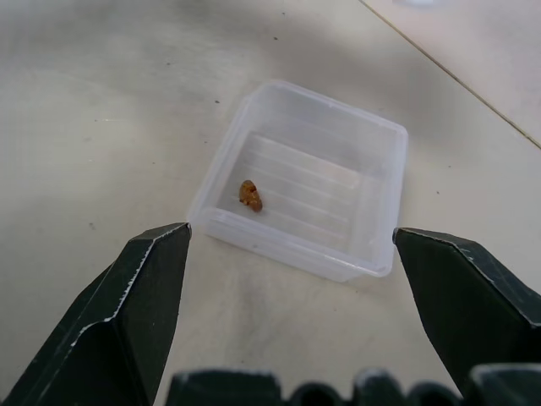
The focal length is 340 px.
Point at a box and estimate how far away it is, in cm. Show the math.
Position in the image: (372, 212)
Edge pixels: (219, 148), (398, 215)
Apparent span = sqrt((398 - 219)^2 + (215 - 148)^2) = 191 px
Actual span: about 12.1 cm
Distance = focal length * actual span / apparent span = 340 * 12.1 / 191 = 21.5 cm
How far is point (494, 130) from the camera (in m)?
0.28
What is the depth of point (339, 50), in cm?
29.2
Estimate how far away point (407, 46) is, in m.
0.31
